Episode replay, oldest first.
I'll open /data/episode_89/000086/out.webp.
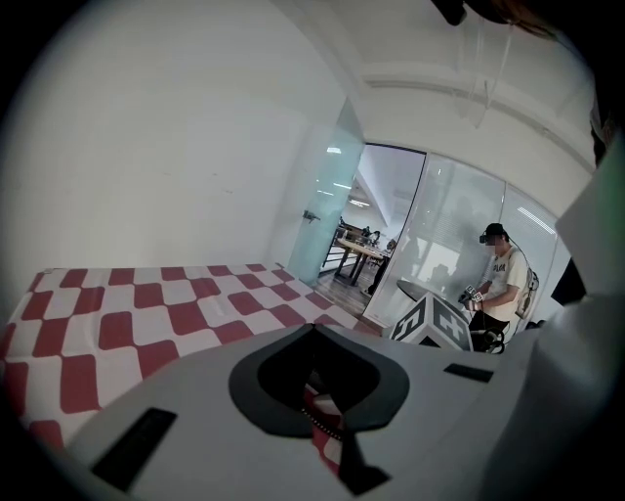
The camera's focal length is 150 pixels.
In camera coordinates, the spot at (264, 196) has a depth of 108 cm.
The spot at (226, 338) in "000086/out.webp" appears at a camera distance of 22 cm.
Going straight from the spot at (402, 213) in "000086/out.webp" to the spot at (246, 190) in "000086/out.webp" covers 224 cm.
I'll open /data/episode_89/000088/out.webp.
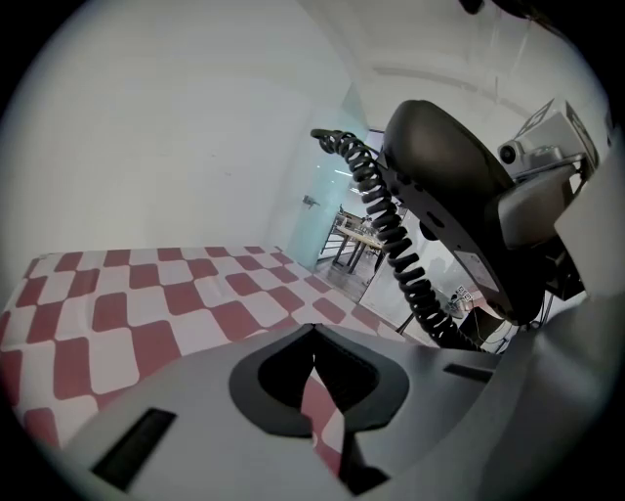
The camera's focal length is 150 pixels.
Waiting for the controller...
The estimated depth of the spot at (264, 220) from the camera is 122 cm.
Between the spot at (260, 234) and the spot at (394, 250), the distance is 129 cm.
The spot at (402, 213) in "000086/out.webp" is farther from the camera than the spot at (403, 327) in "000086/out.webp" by 198 cm.
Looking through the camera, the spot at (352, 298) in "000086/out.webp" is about 236 cm away.
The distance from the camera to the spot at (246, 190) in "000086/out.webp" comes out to 94 cm.
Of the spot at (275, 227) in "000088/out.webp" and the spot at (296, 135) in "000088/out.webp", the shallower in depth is the spot at (296, 135) in "000088/out.webp".
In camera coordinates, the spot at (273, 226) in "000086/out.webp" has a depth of 125 cm.
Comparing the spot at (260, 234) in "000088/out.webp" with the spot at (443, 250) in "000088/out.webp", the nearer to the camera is the spot at (260, 234) in "000088/out.webp".
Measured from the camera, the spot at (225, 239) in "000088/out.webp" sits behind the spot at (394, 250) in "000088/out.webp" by 93 cm.
